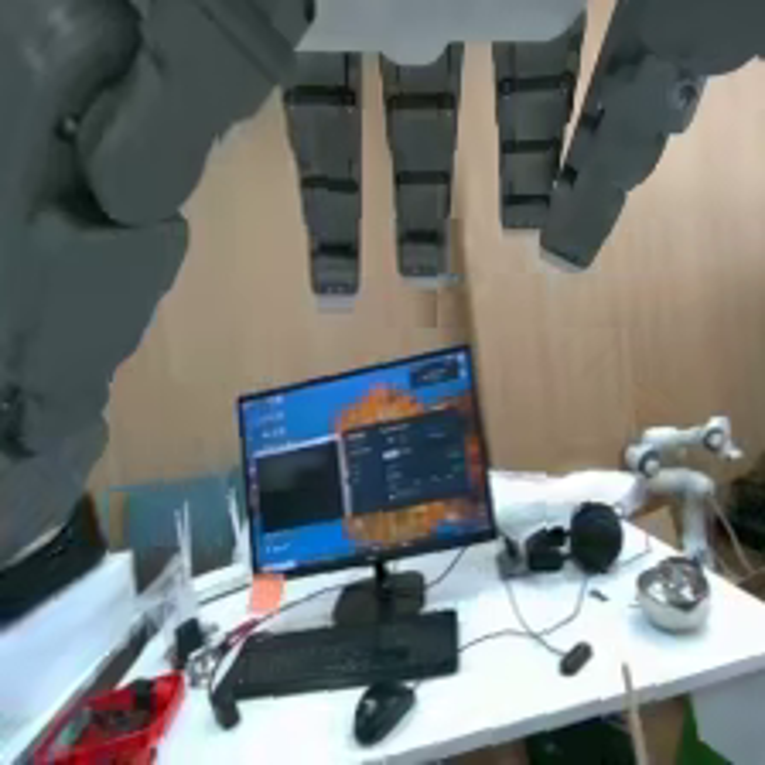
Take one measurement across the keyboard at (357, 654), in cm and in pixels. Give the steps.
Real size: about 42.5 cm
Edges: (228, 672), (455, 641)
Size in the image = sqrt((455 - 228)^2 + (672 - 641)^2) = 229 px
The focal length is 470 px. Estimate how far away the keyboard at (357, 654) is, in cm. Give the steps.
Distance = focal length * real size / size in the image = 470 * 42.5 / 229 = 87.2 cm
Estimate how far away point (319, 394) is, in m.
1.048
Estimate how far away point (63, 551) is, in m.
1.040
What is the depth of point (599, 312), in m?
2.551
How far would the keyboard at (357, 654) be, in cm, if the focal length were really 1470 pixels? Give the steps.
Distance = focal length * real size / size in the image = 1470 * 42.5 / 229 = 272.8 cm
